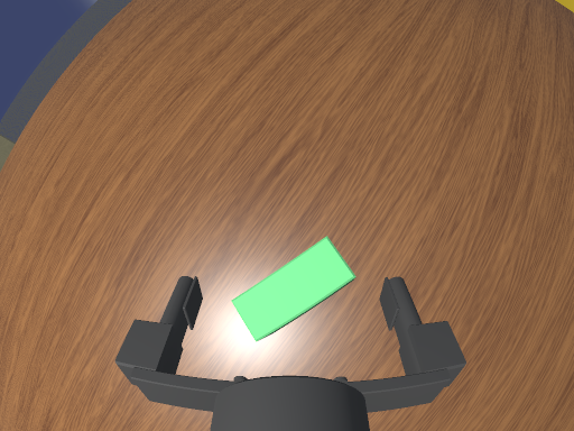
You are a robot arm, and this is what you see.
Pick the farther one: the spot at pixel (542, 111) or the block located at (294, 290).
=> The spot at pixel (542, 111).
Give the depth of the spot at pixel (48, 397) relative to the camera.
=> 20.9 cm.
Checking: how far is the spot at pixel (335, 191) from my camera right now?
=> 21.3 cm.
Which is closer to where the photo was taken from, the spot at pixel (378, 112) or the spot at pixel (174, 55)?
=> The spot at pixel (378, 112).
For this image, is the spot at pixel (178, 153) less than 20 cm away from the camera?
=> No.
